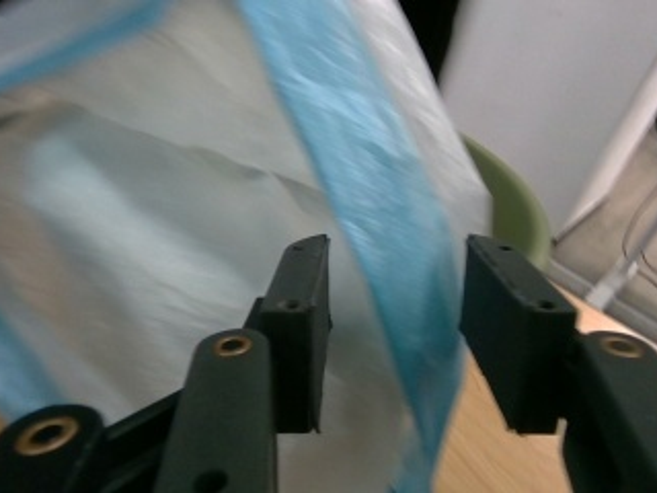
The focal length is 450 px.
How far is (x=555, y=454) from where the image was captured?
32.5 cm

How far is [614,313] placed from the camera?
5.055ft

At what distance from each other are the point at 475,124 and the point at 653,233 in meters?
0.789

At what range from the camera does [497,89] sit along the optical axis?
171.1 centimetres

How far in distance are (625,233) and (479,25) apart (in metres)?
1.224

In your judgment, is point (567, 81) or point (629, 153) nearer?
point (567, 81)

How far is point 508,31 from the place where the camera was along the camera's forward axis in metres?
1.618

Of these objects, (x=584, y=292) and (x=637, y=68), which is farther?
(x=584, y=292)

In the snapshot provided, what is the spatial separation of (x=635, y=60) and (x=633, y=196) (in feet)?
4.398

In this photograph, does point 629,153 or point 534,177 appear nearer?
point 534,177

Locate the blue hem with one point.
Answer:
[376,206]

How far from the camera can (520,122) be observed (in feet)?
5.563

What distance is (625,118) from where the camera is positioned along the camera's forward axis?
1483 millimetres

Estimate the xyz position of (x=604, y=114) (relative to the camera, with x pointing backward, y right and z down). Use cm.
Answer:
(-150.6, 97.6, -46.8)

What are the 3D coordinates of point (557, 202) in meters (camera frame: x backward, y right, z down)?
(-1.715, 0.912, -0.176)

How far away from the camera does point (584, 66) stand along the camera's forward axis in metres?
1.496

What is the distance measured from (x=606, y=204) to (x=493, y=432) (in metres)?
2.420

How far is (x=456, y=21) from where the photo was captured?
172.6 cm
